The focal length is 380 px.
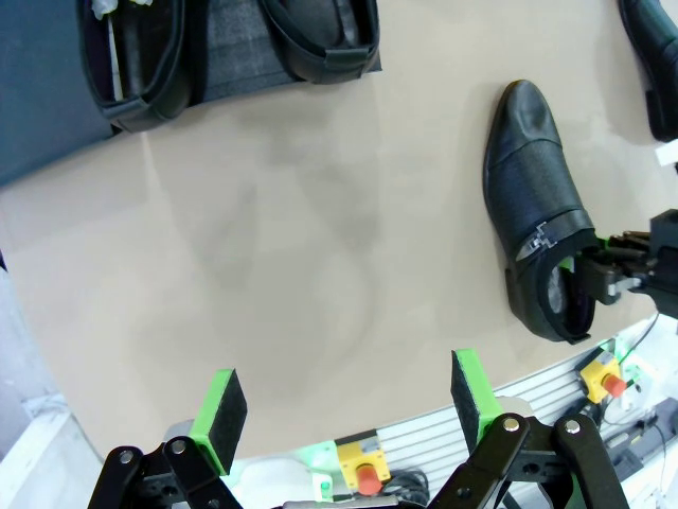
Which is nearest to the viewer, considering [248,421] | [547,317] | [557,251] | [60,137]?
[60,137]

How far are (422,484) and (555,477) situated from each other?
2.236 ft

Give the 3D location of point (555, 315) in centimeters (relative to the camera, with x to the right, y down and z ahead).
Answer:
(22.0, 5.6, 35.0)

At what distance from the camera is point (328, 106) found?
345 millimetres

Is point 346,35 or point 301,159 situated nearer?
point 346,35

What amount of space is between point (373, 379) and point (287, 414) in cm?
10.9

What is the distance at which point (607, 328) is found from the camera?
462 mm

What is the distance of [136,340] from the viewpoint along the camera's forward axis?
0.379 meters

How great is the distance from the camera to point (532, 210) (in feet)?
1.101

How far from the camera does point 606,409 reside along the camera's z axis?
668mm

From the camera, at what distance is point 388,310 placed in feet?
1.334

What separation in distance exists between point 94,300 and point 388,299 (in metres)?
0.323

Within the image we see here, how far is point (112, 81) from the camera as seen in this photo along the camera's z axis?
0.204 meters

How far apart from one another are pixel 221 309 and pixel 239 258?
0.058 m

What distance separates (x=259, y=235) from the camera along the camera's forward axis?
369 millimetres

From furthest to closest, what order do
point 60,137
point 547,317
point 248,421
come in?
point 248,421
point 547,317
point 60,137

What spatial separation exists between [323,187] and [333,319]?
0.138m

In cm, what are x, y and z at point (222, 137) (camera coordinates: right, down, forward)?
(-11.2, -11.6, 34.0)

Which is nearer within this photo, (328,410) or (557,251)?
(557,251)

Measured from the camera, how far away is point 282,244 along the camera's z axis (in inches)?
14.73

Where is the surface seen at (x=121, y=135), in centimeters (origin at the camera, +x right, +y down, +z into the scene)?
(-21.7, -12.4, 32.4)

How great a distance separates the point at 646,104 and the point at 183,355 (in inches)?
26.84

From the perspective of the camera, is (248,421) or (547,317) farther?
(248,421)
